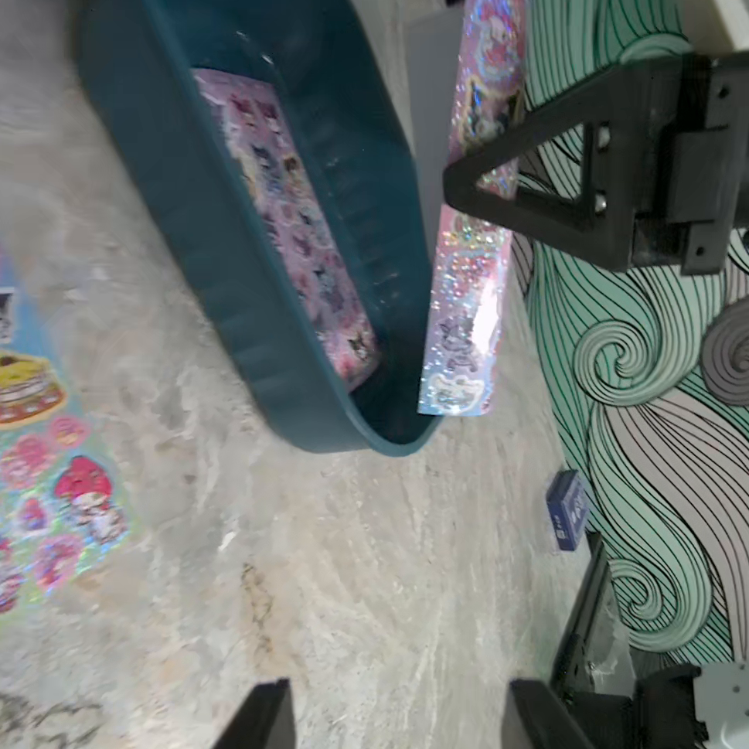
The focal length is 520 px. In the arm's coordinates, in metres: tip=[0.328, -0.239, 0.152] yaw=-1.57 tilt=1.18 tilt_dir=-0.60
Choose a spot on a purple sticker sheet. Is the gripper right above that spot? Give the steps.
Purple sticker sheet: pixel (242, 100)
Going straight down, the gripper lands at: (52, 675)
Gap right in the image: about 0.030 m
Gap up in the image: about 0.277 m
Image right, in the arm's axes = (cos(yaw), sin(yaw)) = (cos(-1.57), sin(-1.57)) = (0.001, -1.000)
Image up, in the arm's axes = (-sin(yaw), cos(yaw)) = (1.000, 0.001)
Move = gap right * image right + gap up * image up = 0.030 * (0.001, -1.000) + 0.277 * (1.000, 0.001) = (0.277, -0.030) m
Target = tip + move = (0.328, -0.239) + (0.277, -0.030) = (0.605, -0.269) m
Length of the move = sqrt(0.277^2 + (-0.030)^2) = 0.279 m
Lined up (within 0.02 m)? 0.279 >= 0.02, so no
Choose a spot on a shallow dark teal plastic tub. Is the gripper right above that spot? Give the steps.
Shallow dark teal plastic tub: pixel (236, 3)
Going straight down, the gripper lands at: (52, 675)
Gap right in the image: about 0.009 m
Gap up in the image: about 0.313 m
Image right, in the arm's axes = (cos(yaw), sin(yaw)) = (cos(-1.57), sin(-1.57)) = (0.001, -1.000)
Image up, in the arm's axes = (-sin(yaw), cos(yaw)) = (1.000, 0.001)
Move = gap right * image right + gap up * image up = 0.009 * (0.001, -1.000) + 0.313 * (1.000, 0.001) = (0.313, -0.009) m
Target = tip + move = (0.328, -0.239) + (0.313, -0.009) = (0.641, -0.248) m
Length of the move = sqrt(0.313^2 + (-0.009)^2) = 0.313 m
Lined up (within 0.02 m)? 0.313 >= 0.02, so no
